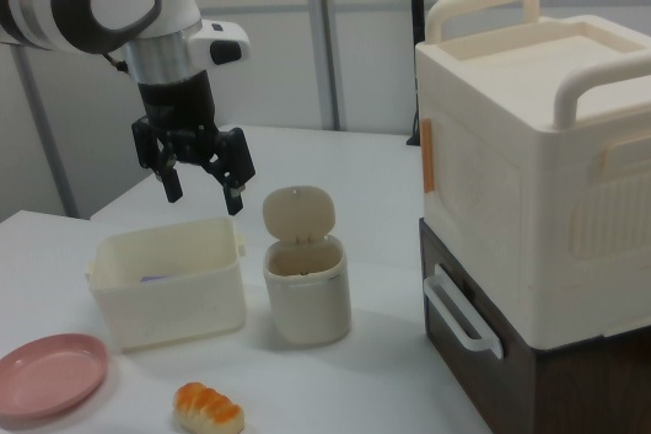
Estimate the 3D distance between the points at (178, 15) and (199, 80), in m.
0.074
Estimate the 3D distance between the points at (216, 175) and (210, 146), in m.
0.034
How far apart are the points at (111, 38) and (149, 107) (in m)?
0.130
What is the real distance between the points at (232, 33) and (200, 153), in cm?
13.3
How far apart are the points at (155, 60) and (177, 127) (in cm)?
7.6
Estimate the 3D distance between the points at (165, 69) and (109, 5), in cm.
10.7
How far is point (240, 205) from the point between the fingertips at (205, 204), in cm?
5.7
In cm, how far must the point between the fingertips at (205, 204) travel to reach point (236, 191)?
6.4
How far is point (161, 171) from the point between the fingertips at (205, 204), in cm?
6.4
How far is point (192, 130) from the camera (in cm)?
81.8
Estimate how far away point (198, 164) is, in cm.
84.6
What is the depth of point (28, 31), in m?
0.674
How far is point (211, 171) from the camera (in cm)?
83.3
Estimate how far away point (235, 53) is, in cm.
77.2
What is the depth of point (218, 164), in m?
0.836
